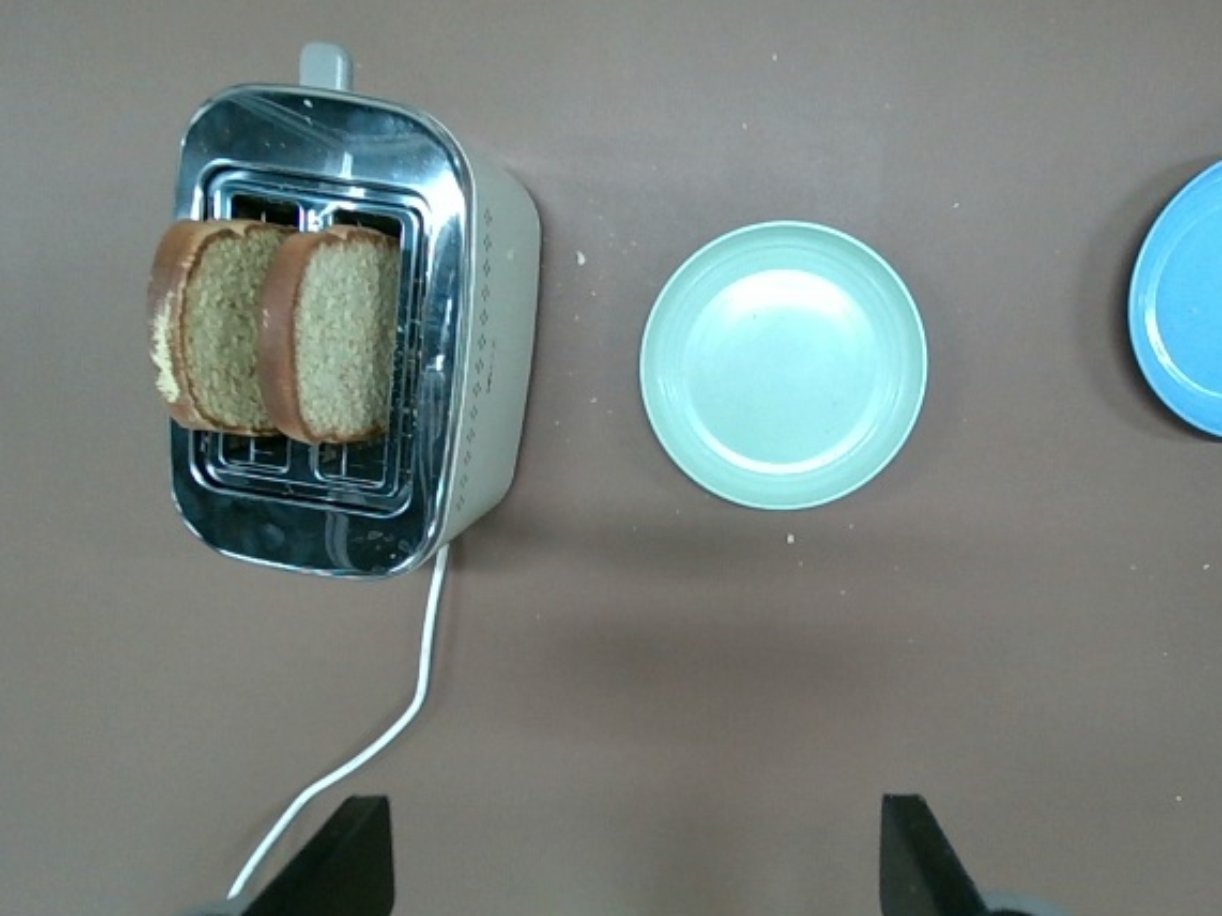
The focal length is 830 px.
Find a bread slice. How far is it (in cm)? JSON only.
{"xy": [330, 296], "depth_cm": 39.3}
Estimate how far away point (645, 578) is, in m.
0.63
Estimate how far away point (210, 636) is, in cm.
65.5
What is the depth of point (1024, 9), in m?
0.55
